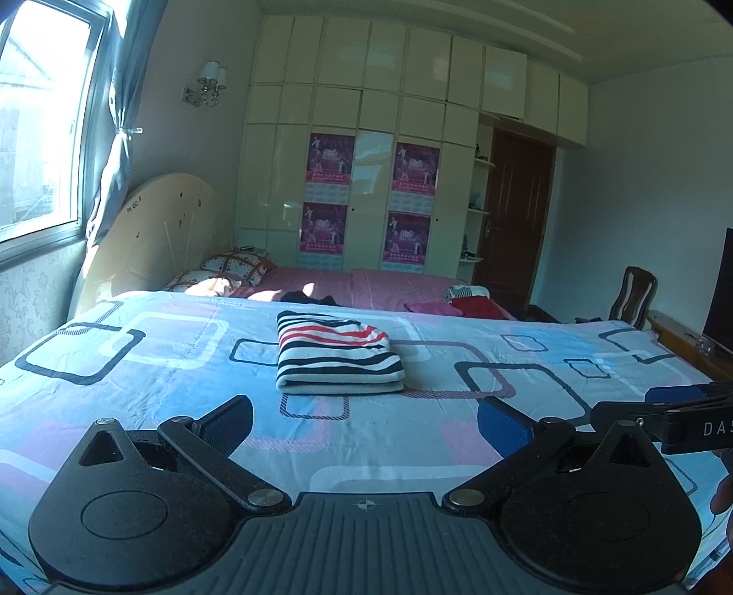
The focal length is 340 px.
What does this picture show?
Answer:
A black gripper is held over a bed with a patterned light blue sheet and a folded striped cloth on it, in a bedroom with tall pale cupboards along the back wall.
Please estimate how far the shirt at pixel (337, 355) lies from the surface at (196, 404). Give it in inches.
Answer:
10.3 inches
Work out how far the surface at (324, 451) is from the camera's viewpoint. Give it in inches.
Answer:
17.0 inches
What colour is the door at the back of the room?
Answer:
Dark brown
